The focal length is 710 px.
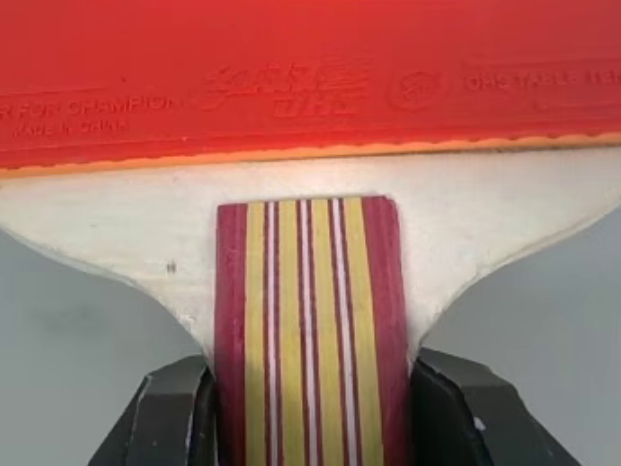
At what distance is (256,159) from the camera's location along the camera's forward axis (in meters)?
0.103

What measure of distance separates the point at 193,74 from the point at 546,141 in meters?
0.051

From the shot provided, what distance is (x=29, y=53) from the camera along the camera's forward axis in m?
0.107

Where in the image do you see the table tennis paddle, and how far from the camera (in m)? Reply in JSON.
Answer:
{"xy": [321, 2], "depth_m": 0.109}

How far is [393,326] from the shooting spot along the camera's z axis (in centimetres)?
8.7

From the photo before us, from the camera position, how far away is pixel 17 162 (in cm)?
10.3

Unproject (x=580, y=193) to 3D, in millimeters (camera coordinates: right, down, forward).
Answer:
(37, -5, 104)

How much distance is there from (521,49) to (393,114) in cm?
2.0

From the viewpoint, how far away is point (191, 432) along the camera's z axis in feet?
0.233

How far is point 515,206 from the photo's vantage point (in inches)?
4.03

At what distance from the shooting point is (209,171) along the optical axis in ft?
0.335

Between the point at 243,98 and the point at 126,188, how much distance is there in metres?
0.022

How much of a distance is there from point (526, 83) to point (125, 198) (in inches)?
2.34

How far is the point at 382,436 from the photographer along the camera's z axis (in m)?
0.081

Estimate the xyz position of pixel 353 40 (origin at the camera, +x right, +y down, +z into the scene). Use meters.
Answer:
(0.006, -0.028, 0.108)
